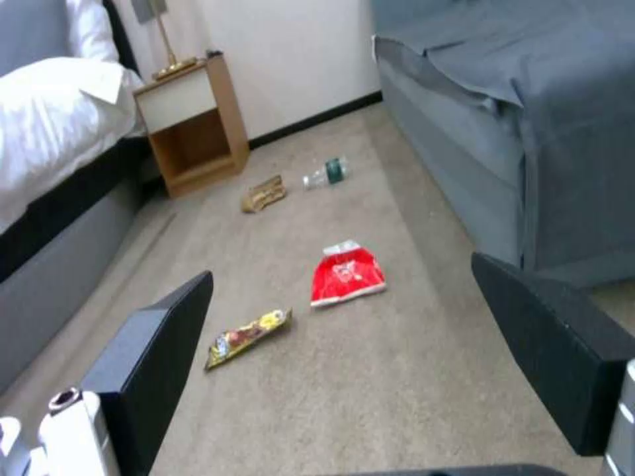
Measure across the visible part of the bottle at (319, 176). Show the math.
Actual size ~ 17.6 cm
Opposite edges: (303, 183), (348, 165)
Apparent size = sqrt((348 - 303)**2 + (183 - 165)**2) = 48 px
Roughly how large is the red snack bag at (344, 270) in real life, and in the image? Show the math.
Actual size ~ 14.5 cm
Opposite edges: (313, 279), (377, 262)
Apparent size = sqrt((377 - 313)**2 + (279 - 262)**2) = 66 px
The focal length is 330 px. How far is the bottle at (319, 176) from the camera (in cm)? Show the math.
Depth = focal length * actual size / apparent size = 330 * 17.6 / 48 = 121.0 cm
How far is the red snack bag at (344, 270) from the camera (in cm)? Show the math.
Depth = focal length * actual size / apparent size = 330 * 14.5 / 66 = 72.5 cm
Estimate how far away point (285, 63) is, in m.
1.827
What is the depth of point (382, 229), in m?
0.893
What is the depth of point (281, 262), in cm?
93.1
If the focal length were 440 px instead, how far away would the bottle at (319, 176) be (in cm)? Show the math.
Depth = focal length * actual size / apparent size = 440 * 17.6 / 48 = 161.3 cm
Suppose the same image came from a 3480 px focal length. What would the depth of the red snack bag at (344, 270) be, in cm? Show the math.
Depth = focal length * actual size / apparent size = 3480 * 14.5 / 66 = 764.5 cm
